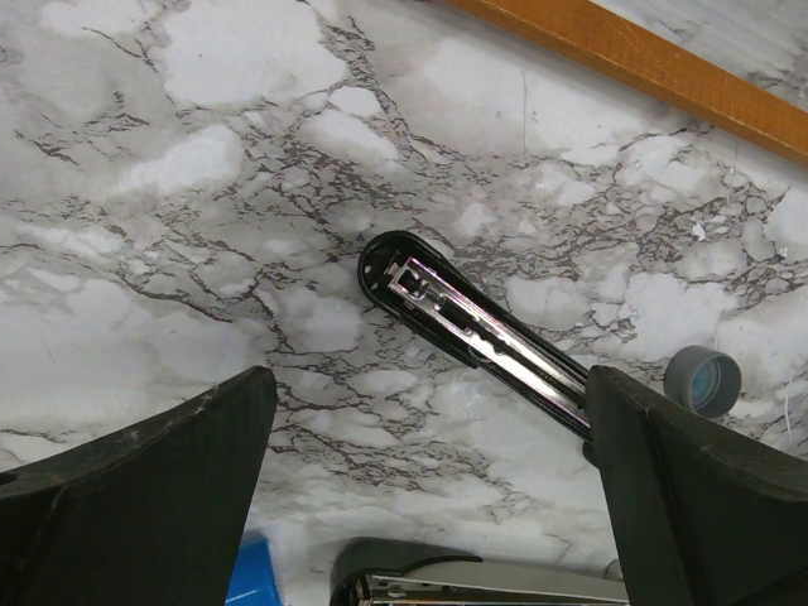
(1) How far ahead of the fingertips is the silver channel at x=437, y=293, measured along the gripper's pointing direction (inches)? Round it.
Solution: 2 inches.
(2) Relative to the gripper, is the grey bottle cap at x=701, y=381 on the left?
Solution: No.
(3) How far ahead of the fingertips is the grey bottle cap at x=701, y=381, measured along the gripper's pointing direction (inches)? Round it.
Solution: 2 inches.
